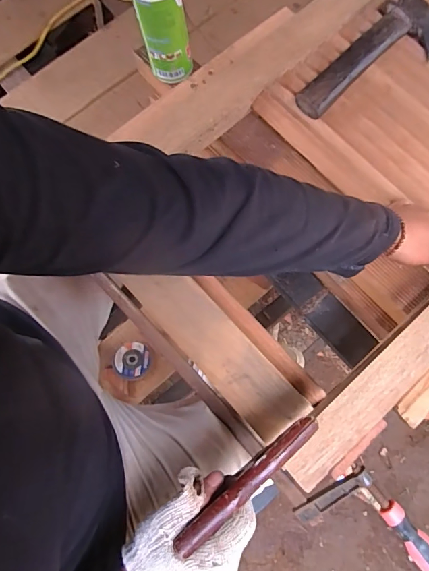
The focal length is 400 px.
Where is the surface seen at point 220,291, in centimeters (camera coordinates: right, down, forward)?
(1.2, 1.3, 52.6)

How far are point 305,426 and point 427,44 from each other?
0.60 m

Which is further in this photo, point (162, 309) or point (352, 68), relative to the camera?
point (352, 68)

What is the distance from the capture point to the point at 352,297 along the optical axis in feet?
1.91

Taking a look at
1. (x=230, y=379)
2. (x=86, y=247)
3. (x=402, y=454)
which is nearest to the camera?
(x=86, y=247)

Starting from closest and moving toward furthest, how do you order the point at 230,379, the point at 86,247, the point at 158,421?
1. the point at 86,247
2. the point at 230,379
3. the point at 158,421

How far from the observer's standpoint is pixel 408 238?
17.25 inches

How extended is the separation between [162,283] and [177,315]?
49mm

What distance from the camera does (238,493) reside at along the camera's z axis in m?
0.33

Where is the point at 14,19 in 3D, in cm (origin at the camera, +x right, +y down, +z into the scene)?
(-59.5, -79.6, 132.8)

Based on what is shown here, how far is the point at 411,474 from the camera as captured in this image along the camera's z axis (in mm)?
1441

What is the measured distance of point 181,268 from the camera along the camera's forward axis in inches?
12.43

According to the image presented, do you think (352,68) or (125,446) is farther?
(352,68)

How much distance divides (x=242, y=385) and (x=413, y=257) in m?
0.25

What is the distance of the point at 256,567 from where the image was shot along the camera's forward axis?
1377 mm

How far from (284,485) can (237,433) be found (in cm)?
8.9

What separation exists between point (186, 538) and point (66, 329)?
0.33 metres

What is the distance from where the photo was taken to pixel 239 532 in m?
0.32

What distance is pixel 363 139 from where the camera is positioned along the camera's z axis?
1.885 feet

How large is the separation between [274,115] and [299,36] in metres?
0.14

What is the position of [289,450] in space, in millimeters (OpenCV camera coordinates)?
(70, 152, 344)

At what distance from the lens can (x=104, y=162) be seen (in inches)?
10.31
